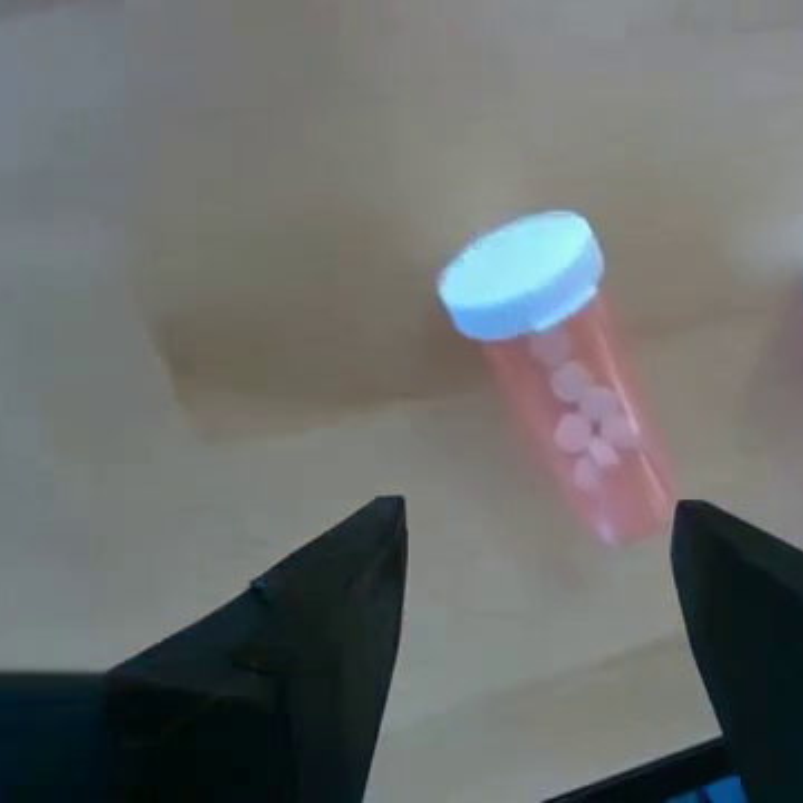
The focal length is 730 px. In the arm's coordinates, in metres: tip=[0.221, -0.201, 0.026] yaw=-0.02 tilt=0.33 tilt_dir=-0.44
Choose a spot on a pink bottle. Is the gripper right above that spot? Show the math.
Pink bottle: pixel (505, 302)
Going straight down, the gripper lands at: (443, 359)
Gap right in the picture ≈ 0.007 m
Gap up in the picture ≈ 0.021 m
Picture right, in the arm's axes = (cos(yaw), sin(yaw)) = (cos(-0.02), sin(-0.02)) = (1.000, -0.020)
Picture up, in the arm's axes = (-sin(yaw), cos(yaw)) = (0.020, 1.000)
Move = gap right * picture right + gap up * picture up = 0.007 * (1.000, -0.020) + 0.021 * (0.020, 1.000) = (0.007, 0.021) m
Target = tip + move = (0.221, -0.201) + (0.007, 0.021) = (0.228, -0.180) m
Distance to move = sqrt(0.007^2 + 0.021^2) = 0.022 m
Lined up (within 0.02 m)? 0.022 >= 0.02, so no
